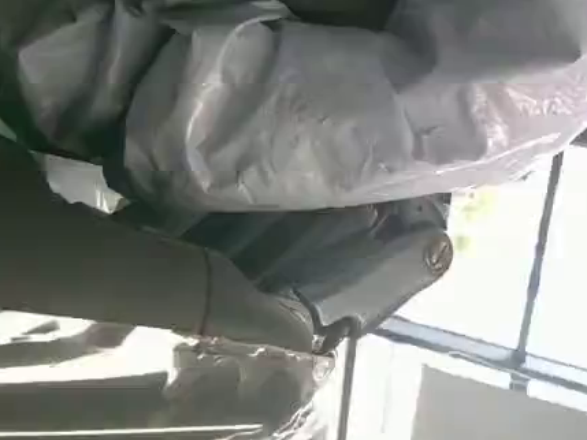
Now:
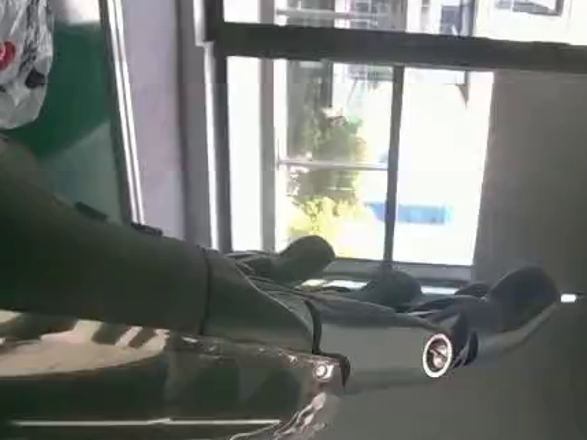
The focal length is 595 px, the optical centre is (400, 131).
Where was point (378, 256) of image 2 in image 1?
[512, 346]
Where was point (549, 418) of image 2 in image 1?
out of view
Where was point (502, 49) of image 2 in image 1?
out of view
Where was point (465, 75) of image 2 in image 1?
out of view
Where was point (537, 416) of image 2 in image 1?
out of view
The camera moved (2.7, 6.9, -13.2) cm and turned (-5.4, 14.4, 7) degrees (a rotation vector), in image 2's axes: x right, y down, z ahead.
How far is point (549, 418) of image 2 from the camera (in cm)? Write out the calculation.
Same point in image 1: out of view, so can't triangulate
Depth ≈ 302.5 cm
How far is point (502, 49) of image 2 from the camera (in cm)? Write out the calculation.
Same point in image 1: out of view, so can't triangulate
Depth ≈ 256.1 cm
